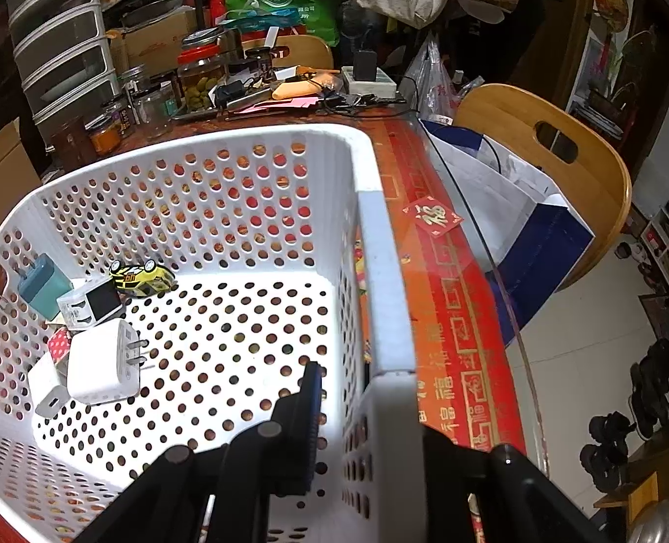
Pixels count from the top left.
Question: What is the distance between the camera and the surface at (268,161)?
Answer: Maybe 171 millimetres.

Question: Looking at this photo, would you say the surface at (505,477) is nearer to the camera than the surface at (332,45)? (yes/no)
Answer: Yes.

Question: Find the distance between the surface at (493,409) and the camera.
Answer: About 175 millimetres from the camera.

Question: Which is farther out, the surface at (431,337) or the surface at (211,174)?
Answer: the surface at (431,337)

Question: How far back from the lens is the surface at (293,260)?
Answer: 230 millimetres, roughly.

